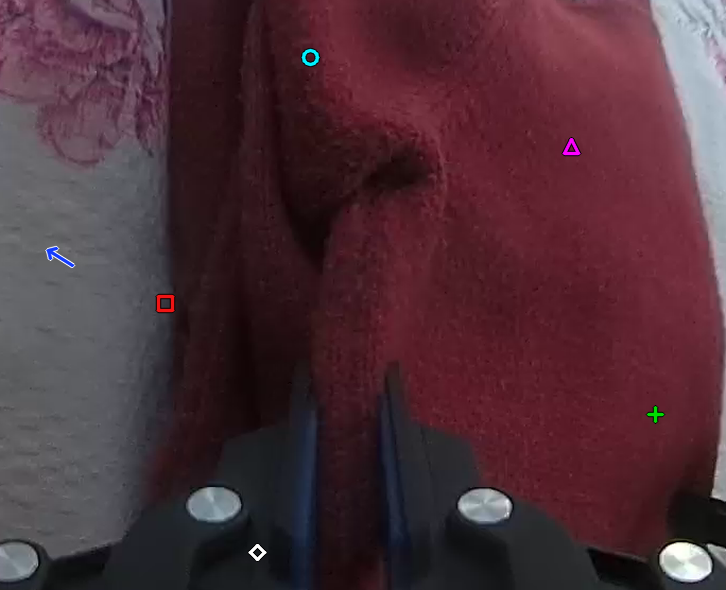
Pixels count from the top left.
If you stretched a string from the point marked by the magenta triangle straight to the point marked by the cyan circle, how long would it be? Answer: 10.4 cm
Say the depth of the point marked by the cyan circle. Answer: 15.0 cm
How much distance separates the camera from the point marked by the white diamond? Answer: 7.6 cm
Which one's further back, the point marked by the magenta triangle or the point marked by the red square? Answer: The point marked by the magenta triangle
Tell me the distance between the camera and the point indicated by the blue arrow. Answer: 14.8 cm
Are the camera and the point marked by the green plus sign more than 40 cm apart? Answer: No
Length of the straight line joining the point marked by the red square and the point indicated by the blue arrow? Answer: 3.3 cm
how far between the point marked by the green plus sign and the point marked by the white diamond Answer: 18.0 cm
